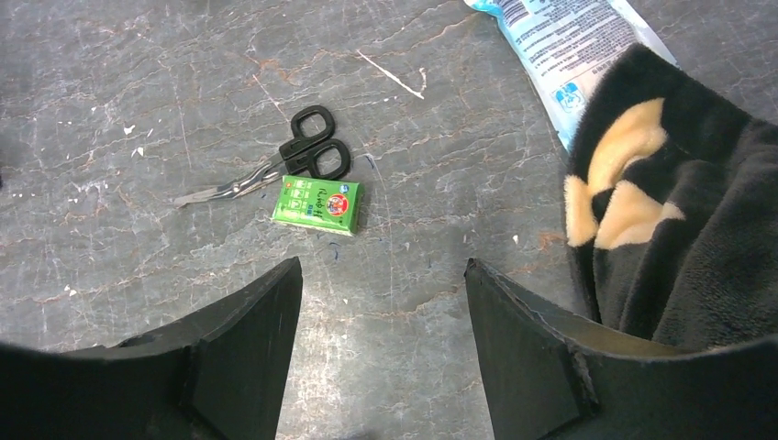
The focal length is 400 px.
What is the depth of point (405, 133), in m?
0.29
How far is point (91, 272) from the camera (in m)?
0.32
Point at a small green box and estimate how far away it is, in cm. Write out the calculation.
Position in the image: (316, 205)
Edges: (280, 196), (358, 210)
Size in the image = sqrt((358 - 280)^2 + (210 - 196)^2) = 79 px
Actual size ≈ 5.7 cm
Distance = focal length * actual size / size in the image = 400 * 5.7 / 79 = 28.9 cm
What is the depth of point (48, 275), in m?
0.33
